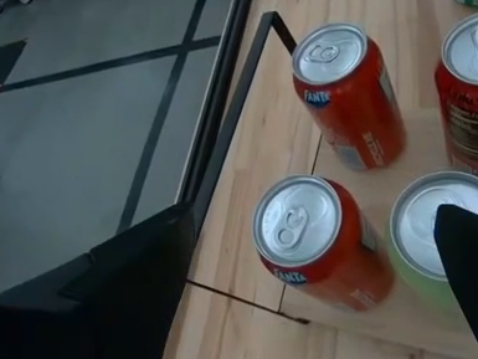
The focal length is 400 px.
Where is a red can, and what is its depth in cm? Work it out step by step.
Position in the image: (343, 83)
Endpoints: (309, 111), (390, 84)
Size in the image = sqrt((390 - 309)**2 + (111 - 84)**2) = 85 px
True size ~ 6.1 cm
Distance = focal length * true size / size in the image = 400 * 6.1 / 85 = 28.7 cm
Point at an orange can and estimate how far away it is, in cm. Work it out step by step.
Position in the image: (314, 237)
Endpoints: (275, 276), (365, 220)
Size in the image = sqrt((365 - 275)**2 + (276 - 220)**2) = 106 px
True size ~ 5.9 cm
Distance = focal length * true size / size in the image = 400 * 5.9 / 106 = 22.3 cm
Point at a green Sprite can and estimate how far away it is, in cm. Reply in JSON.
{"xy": [442, 188], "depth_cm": 19.9}
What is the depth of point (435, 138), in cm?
34.4
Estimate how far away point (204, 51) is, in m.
2.001
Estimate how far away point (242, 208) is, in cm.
44.8
